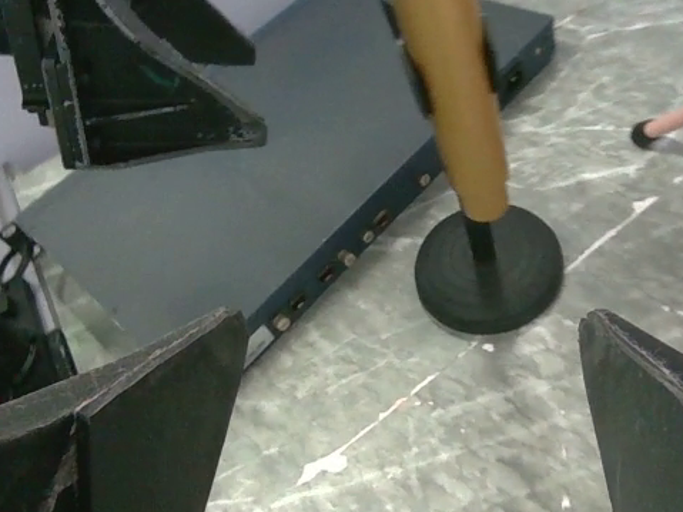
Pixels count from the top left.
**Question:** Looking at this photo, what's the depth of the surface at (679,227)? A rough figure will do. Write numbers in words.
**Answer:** Forty-two centimetres

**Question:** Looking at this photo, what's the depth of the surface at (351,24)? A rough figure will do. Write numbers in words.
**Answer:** Sixty-three centimetres

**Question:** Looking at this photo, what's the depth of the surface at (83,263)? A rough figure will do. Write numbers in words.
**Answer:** Fifty-four centimetres

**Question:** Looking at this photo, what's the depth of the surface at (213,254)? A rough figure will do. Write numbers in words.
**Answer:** Forty-nine centimetres

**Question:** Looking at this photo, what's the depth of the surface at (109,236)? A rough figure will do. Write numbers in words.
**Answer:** Fifty-five centimetres

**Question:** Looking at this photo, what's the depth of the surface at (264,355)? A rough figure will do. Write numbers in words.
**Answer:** Forty-eight centimetres

